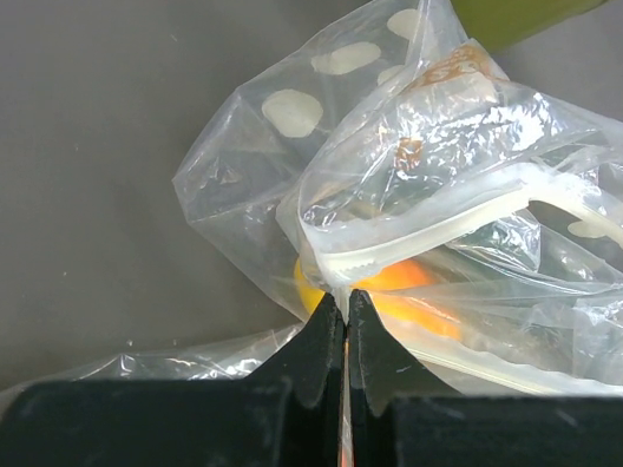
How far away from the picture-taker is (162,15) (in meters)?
0.26

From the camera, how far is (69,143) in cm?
23.1

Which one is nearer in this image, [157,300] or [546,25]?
[157,300]

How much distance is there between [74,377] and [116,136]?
0.12 metres

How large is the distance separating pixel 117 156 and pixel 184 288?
0.07 m

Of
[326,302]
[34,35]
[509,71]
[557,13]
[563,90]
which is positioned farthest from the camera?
[563,90]

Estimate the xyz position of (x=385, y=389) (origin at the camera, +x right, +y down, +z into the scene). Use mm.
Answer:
(12, 26, 74)

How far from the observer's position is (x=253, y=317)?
260mm

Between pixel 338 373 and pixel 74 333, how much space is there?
182mm

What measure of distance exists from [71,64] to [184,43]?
58 mm

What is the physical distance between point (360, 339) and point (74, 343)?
0.17m

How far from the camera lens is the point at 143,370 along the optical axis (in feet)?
0.75

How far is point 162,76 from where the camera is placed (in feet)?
0.83

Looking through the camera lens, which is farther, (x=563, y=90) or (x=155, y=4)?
(x=563, y=90)

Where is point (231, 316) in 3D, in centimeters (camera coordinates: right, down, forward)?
(-4.3, 4.6, 25.5)

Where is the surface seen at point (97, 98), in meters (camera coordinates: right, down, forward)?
(-0.107, -0.067, 0.238)

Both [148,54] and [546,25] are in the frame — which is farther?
[546,25]

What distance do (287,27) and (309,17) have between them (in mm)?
18

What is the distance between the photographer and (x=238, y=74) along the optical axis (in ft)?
0.89

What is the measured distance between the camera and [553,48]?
0.39m

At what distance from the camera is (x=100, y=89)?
0.785 feet

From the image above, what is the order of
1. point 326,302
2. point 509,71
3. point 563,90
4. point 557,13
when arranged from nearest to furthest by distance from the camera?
1. point 326,302
2. point 557,13
3. point 509,71
4. point 563,90

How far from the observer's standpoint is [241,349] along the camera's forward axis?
0.25 metres
